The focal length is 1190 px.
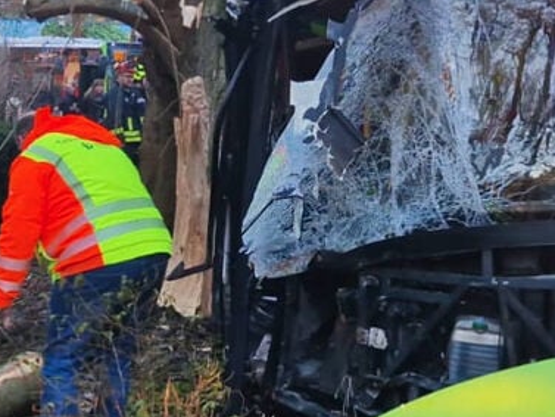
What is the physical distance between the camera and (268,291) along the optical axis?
5133 mm

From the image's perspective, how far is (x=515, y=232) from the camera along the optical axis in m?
4.47

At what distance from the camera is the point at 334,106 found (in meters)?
4.58

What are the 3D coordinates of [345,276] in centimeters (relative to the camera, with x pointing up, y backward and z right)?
(-27, -481, 28)

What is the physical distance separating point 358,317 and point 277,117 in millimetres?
1077

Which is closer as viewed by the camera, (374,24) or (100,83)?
(374,24)

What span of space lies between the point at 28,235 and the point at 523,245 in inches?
85.2

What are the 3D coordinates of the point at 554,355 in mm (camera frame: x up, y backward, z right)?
(-566, -4479, 1059)

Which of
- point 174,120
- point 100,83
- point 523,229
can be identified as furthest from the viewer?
point 100,83

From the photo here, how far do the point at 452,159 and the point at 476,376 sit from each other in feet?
2.76

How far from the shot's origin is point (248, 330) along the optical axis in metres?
5.27

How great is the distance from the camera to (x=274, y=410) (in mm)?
5094

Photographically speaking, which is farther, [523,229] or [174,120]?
[174,120]

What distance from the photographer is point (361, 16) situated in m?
4.66

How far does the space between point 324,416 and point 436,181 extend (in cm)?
104

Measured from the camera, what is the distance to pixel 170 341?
6.22 m

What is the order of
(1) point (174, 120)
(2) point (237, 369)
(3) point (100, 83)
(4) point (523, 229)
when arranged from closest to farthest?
1. (4) point (523, 229)
2. (2) point (237, 369)
3. (1) point (174, 120)
4. (3) point (100, 83)

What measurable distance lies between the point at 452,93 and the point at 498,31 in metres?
0.31

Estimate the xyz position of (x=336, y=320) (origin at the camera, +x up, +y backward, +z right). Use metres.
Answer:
(-0.47, -4.99, 0.25)

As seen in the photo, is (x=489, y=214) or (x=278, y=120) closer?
(x=489, y=214)

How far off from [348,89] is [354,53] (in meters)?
0.14

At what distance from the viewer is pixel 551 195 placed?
4.52 m

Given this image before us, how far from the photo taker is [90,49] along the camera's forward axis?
2424cm
